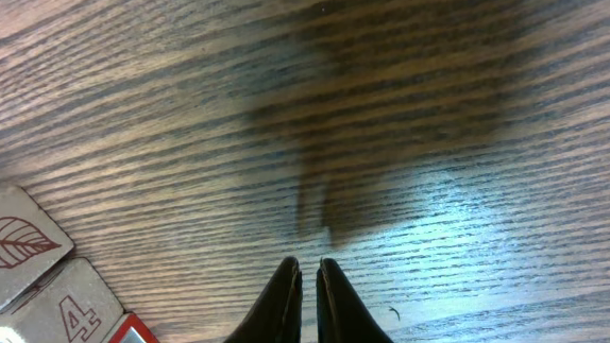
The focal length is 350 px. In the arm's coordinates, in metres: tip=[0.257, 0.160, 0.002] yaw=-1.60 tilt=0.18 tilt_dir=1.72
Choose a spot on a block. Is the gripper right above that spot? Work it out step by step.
Block: at (20, 243)
Where the gripper would land: (314, 246)
Gap right in the picture ≈ -0.098 m
Gap up in the picture ≈ -0.006 m
Picture right, in the arm's axes = (cos(yaw), sin(yaw)) = (cos(-1.60), sin(-1.60)) = (-0.029, -1.000)
Picture up, in the arm's axes = (-sin(yaw), cos(yaw)) = (1.000, -0.029)
Move = gap right × picture right + gap up × picture up = -0.098 × (-0.029, -1.000) + (-0.006) × (1.000, -0.029) = (-0.003, 0.098) m
Target = tip + move = (0.257, 0.160) + (-0.003, 0.098) = (0.254, 0.258) m
Length of the move = √((-0.003)² + 0.098²) = 0.098 m
Lined up (within 0.02 m)? 0.098 ≥ 0.02, so no
